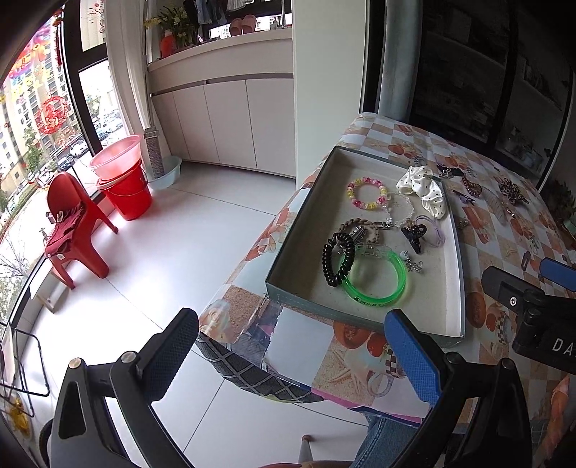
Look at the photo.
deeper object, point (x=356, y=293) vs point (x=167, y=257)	point (x=167, y=257)
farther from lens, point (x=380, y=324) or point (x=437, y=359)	point (x=380, y=324)
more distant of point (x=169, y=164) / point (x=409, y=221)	point (x=169, y=164)
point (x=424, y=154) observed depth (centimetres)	44.8
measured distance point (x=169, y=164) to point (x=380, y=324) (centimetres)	168.2
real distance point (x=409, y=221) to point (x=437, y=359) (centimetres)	24.3
